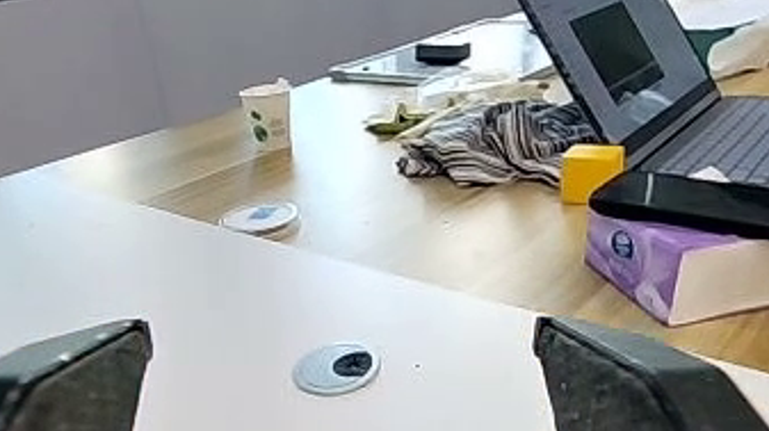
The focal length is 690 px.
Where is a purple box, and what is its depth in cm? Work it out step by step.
Pixel: (678, 274)
Edge pixels: (683, 322), (697, 232)
Size in the image = √((697 - 683)² + (322 - 232)²) = 91 px
Actual size ≈ 6.2 cm
Depth = focal length × actual size / size in the image = 690 × 6.2 / 91 = 47.0 cm
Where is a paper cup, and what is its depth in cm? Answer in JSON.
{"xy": [268, 103], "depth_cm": 98.3}
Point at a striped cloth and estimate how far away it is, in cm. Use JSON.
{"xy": [507, 142], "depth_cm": 76.9}
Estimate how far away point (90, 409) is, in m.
0.08
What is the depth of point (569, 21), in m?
0.73
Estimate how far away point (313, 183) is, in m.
0.84
